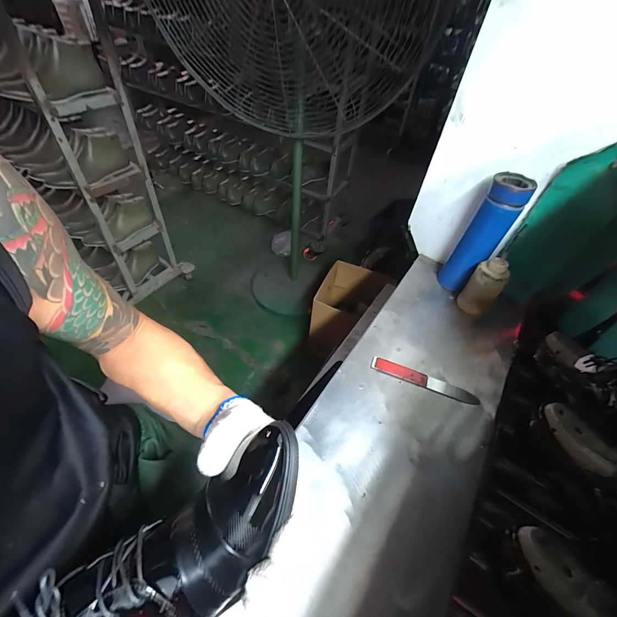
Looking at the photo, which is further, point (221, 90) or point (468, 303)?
point (221, 90)

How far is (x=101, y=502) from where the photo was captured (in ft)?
1.19

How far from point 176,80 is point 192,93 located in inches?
3.96

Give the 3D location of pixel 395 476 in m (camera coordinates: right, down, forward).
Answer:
(0.111, 0.214, 0.396)

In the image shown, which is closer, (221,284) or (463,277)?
(463,277)

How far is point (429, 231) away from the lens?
0.67 metres

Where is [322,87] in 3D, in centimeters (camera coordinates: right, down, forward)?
(3.9, -61.4, 86.2)

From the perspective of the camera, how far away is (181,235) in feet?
5.76

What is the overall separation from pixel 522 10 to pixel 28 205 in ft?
2.15

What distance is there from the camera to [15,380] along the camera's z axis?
0.801ft

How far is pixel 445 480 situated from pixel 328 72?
99.0 cm

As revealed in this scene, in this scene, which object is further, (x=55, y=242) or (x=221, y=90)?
(x=221, y=90)

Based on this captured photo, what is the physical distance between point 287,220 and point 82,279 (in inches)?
58.59

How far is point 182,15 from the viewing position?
133.9cm

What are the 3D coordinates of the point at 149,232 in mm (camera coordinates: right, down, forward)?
(-646, -308, 1264)

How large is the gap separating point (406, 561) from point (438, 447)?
0.14 metres

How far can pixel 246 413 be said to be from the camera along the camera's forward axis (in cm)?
27.7

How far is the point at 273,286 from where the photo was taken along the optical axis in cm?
158.5

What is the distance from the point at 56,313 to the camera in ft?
0.90

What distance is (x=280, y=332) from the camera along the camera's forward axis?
1.44 meters

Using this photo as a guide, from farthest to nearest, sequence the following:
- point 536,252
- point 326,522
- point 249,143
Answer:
point 249,143, point 536,252, point 326,522

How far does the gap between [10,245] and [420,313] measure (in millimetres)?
561

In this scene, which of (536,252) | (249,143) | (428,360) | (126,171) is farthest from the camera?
(249,143)
